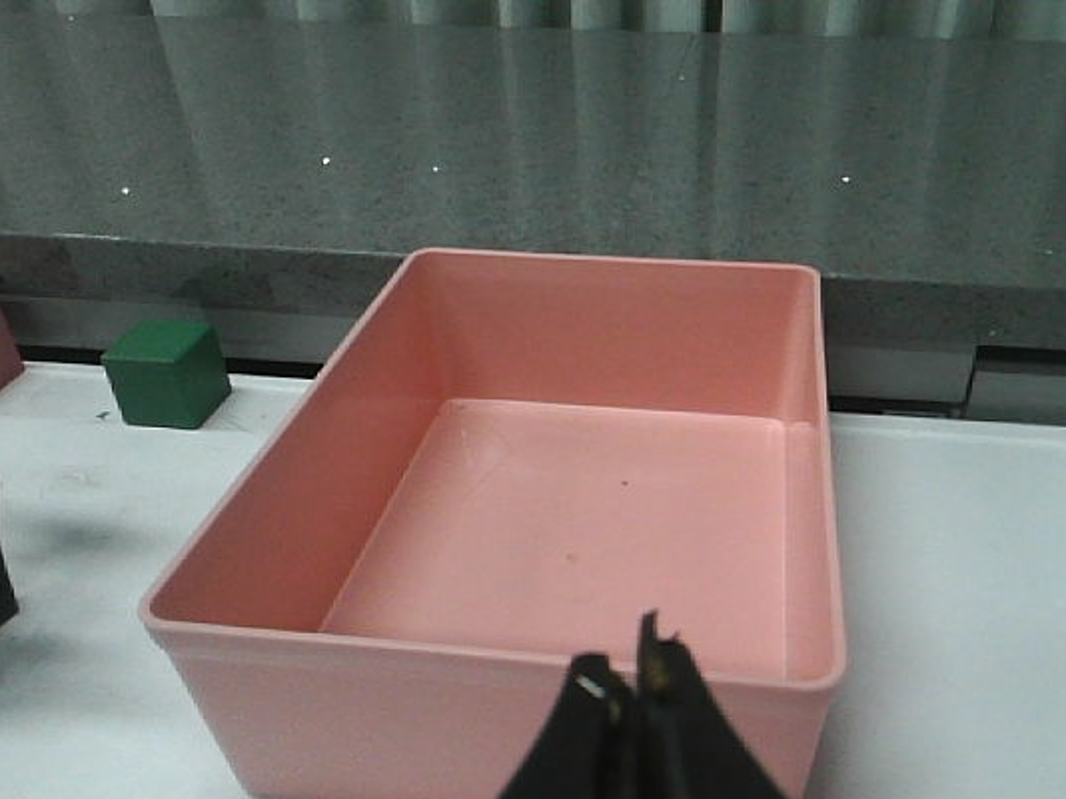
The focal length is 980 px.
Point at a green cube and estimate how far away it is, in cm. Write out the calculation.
Location: (166, 368)
Opposite edges: (150, 322), (184, 426)
Size in the image = √((184 - 150)² + (426 - 322)²) = 109 px
Actual size ≈ 7.0 cm
Depth = focal length × actual size / size in the image = 980 × 7.0 / 109 = 62.9 cm
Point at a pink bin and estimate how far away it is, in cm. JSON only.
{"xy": [547, 448], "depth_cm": 58.0}
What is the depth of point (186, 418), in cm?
60.4
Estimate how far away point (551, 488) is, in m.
0.55
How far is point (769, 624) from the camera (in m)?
0.46
